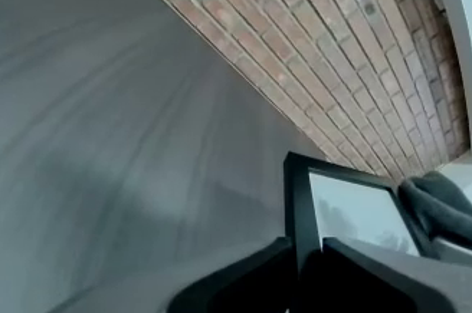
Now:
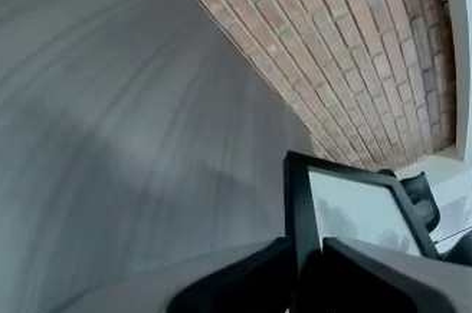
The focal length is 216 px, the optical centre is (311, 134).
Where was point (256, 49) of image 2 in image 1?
[266, 80]
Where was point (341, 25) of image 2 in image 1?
[346, 47]
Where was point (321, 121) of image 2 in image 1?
[336, 143]
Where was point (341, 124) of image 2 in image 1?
[356, 143]
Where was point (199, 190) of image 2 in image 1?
[229, 228]
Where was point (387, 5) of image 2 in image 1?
[387, 21]
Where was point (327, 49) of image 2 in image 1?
[334, 72]
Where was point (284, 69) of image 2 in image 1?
[294, 97]
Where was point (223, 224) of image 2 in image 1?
hidden
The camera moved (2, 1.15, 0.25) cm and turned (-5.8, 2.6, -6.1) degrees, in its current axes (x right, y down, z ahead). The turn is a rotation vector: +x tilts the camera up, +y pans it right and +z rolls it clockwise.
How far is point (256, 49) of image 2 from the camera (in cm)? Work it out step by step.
Match in image 1: (266, 80)
Lens distortion: small
Corrected for the turn = (266, 80) rotated by (5.8, -2.6, 6.1) degrees = (262, 50)
Parallax in x = 262 - 256 = 6 px, too small to triangulate
Estimated depth ≈ 66.0 cm
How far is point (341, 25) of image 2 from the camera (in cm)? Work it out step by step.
Match in image 1: (346, 47)
Lens distortion: too large to triangulate
Estimated depth ≈ 64.8 cm
